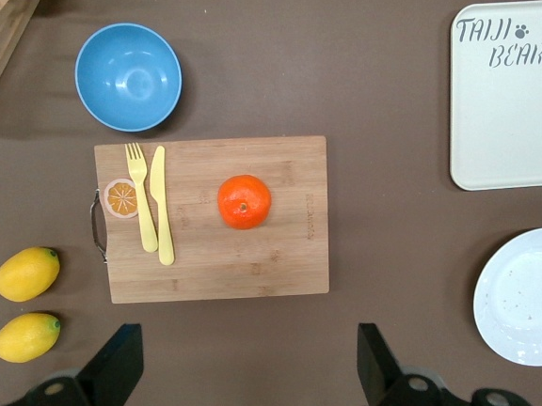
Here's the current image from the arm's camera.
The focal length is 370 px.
Input: Along the approach direction, how far is the fork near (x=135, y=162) past the fingertips in millimetres? Format: JSON
Output: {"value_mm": 359}
Input: Would a 800 millimetres advance of the TCP along its approach vector fall short of the orange near (x=245, y=196)? Format: JSON
Output: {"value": false}
Input: For this frame, decide whether the end effector is aligned with the orange near (x=245, y=196) to within 20 millimetres. Format: JSON
Output: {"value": false}
Input: I'm aiming for the fork: left or right from here? Format: JSON
Output: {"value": "left"}
Input: The cutting board near (x=278, y=257) within 590 millimetres of the fingers' ends? Format: JSON
Output: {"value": true}
Input: Which direction, up or down in its own view, must the hand go to point right at the fork? Format: JSON
Output: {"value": "up"}
